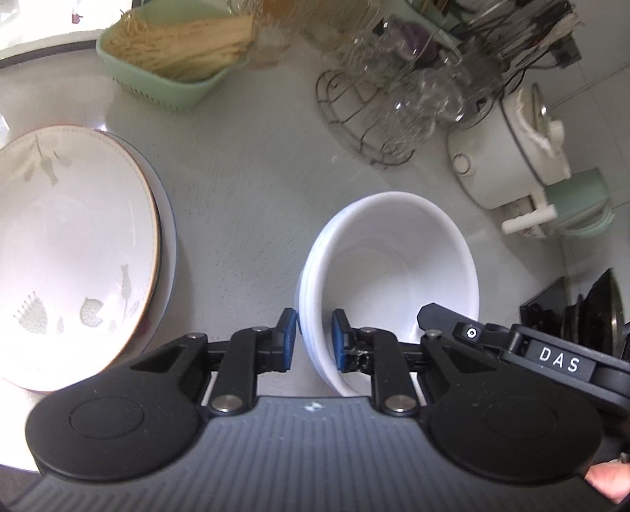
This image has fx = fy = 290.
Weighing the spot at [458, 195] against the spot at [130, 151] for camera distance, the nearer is the spot at [130, 151].
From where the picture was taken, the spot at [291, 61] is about 34.9 cm away.
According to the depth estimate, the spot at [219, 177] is 25.9 cm from the camera.
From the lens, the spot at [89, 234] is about 17.1 cm away.
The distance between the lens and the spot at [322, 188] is 31.1 cm.
